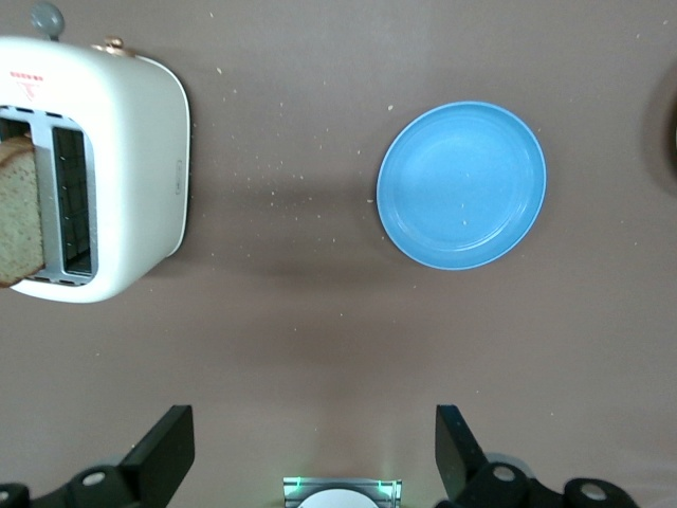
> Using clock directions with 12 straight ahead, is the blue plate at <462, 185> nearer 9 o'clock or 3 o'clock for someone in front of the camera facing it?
9 o'clock
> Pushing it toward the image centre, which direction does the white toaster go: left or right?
Right
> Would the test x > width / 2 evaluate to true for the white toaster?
No
